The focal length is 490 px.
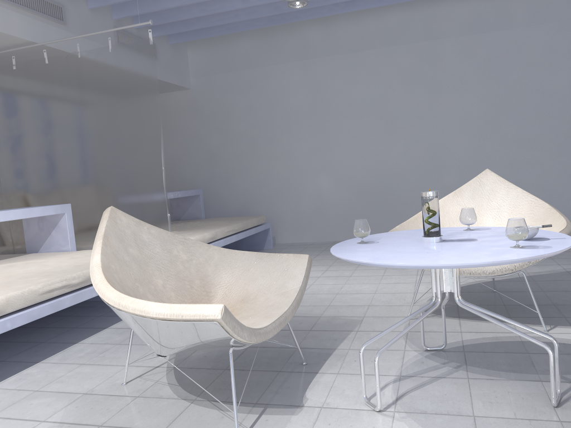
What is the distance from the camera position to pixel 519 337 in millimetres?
2240

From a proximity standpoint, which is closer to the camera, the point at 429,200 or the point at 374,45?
the point at 429,200

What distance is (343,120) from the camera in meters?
5.69

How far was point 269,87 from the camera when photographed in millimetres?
5910

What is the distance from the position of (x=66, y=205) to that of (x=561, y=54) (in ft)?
16.0

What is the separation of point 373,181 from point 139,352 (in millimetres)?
3776

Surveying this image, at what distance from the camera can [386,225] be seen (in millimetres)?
5670

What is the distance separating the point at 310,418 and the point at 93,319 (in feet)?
6.67

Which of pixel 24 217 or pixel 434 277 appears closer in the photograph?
pixel 434 277

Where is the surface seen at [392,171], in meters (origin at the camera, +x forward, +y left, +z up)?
(5.59, -1.21, 0.48)

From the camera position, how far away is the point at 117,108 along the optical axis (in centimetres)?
359

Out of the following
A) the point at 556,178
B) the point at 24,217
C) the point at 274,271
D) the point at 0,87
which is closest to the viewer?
the point at 274,271

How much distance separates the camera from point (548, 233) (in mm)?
1785

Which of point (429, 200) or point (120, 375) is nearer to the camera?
point (429, 200)

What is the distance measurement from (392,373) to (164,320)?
100 cm

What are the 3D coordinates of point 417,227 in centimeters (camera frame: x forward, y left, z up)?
(290, -78, -8)

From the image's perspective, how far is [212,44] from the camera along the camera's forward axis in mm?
6064

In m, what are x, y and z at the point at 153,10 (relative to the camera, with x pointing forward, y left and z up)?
(4.61, 1.23, 1.90)

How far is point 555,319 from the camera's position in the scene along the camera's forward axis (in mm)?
2444

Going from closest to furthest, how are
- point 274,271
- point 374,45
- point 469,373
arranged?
1. point 469,373
2. point 274,271
3. point 374,45

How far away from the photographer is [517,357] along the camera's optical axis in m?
2.03

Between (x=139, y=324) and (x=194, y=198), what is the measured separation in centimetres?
435

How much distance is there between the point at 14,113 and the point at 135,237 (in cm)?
252
